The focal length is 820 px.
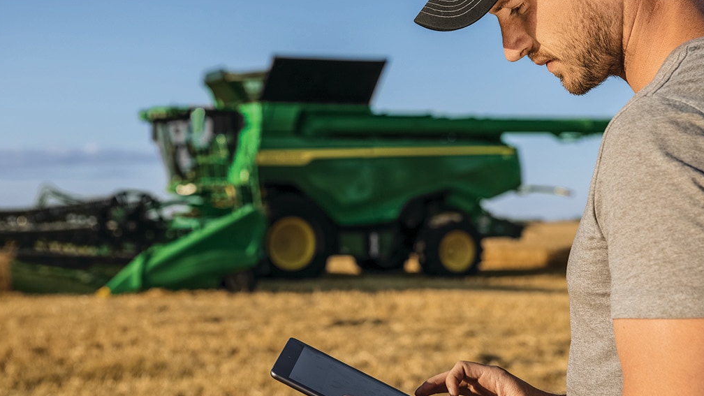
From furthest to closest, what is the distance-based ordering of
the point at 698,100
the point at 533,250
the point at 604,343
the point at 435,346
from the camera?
the point at 533,250
the point at 435,346
the point at 604,343
the point at 698,100

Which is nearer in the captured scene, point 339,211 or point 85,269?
point 85,269

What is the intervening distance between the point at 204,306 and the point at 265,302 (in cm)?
80

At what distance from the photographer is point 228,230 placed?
11.1 m

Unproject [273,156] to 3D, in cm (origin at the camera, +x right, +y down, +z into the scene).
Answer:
(-123, -66, 1285)

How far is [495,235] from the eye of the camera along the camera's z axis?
1527cm

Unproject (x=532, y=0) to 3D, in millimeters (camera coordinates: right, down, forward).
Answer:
(277, -303, 1251)

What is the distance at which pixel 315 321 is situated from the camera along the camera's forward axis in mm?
7859

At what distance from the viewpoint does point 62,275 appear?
1107 centimetres

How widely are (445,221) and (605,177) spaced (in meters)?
13.6

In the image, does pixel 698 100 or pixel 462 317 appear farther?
pixel 462 317

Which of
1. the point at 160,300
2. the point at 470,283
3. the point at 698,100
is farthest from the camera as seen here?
the point at 470,283

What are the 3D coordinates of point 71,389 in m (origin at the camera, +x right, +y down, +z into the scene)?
(-1.69, 1.15, 4.98)

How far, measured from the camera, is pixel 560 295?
10.8 m

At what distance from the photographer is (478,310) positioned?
8.69m

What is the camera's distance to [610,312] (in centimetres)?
115

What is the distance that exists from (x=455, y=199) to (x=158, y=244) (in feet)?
18.4

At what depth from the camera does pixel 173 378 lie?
5.27 meters

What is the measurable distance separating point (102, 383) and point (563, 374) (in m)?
2.94

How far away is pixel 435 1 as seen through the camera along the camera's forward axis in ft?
4.78

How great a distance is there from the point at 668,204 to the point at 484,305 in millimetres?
8333

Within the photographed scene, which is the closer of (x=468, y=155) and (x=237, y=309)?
(x=237, y=309)

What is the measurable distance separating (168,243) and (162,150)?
236cm
